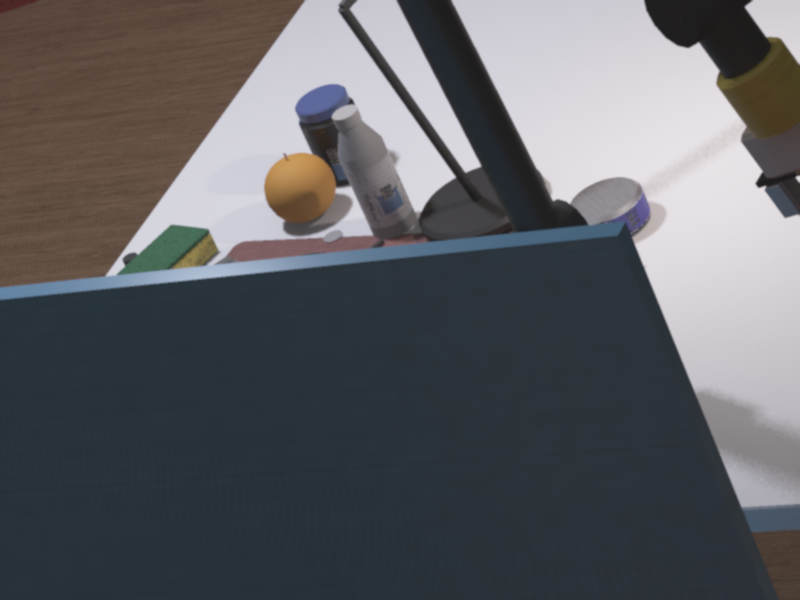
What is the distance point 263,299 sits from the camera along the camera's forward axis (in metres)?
3.02

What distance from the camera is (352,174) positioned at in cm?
381.8

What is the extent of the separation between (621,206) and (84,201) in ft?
8.74

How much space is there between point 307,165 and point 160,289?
0.88m

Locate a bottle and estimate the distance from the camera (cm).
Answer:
(372,175), 381.4 cm

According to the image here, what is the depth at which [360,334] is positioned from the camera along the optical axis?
3.00m

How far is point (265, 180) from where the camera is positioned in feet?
12.94

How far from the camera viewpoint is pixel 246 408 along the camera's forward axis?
122.40 inches

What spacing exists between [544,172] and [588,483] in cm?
89.4

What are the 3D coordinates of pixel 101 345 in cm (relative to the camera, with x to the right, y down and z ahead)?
(-26.9, 4.1, 313.0)

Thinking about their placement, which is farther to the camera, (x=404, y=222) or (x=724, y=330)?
(x=404, y=222)

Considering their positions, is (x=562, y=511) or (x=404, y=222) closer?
(x=562, y=511)

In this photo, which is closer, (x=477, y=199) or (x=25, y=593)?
(x=25, y=593)

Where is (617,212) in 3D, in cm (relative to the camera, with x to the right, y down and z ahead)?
(22.8, -9.2, 364.5)

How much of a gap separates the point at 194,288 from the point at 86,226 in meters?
3.09

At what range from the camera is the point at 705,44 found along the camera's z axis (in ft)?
9.15

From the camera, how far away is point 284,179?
3917mm

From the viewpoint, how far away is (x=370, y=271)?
2.95 m
